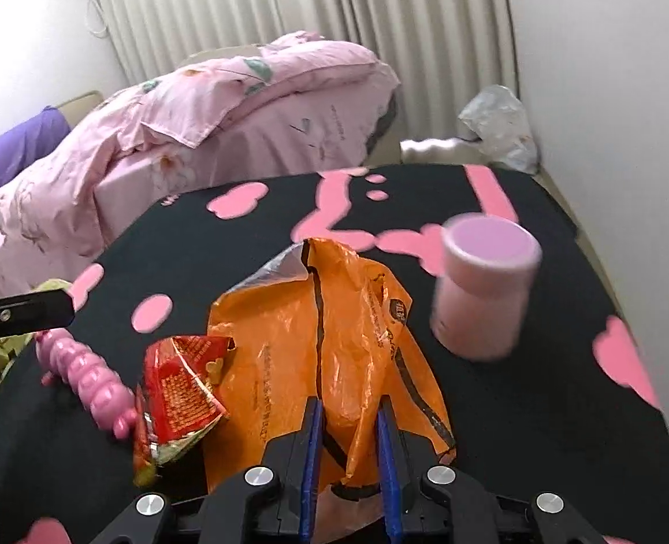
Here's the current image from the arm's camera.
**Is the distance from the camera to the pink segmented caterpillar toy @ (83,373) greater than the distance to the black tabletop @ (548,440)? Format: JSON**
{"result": true}

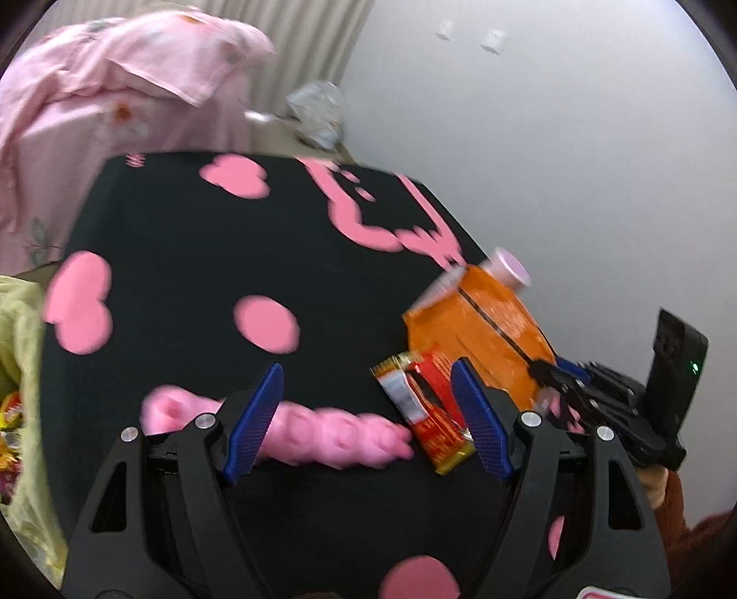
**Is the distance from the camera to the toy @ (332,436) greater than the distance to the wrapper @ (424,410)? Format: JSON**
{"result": false}

